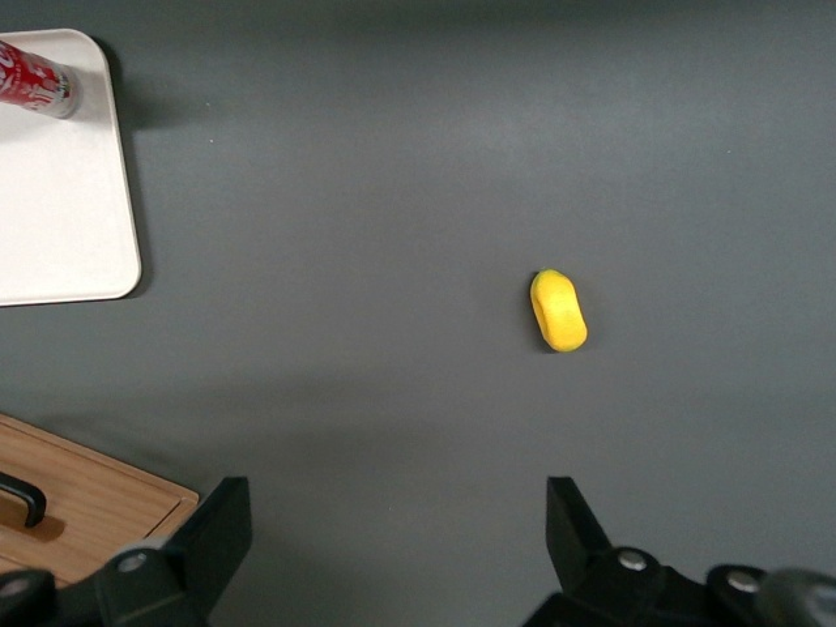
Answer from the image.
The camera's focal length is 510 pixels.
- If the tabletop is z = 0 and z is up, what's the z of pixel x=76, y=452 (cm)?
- about 1.5cm
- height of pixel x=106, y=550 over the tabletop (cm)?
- about 12.5cm
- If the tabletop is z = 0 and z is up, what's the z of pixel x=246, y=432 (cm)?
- about 0.0cm
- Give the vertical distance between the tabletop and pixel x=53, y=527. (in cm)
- about 12.2cm
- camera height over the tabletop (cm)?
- about 53.2cm
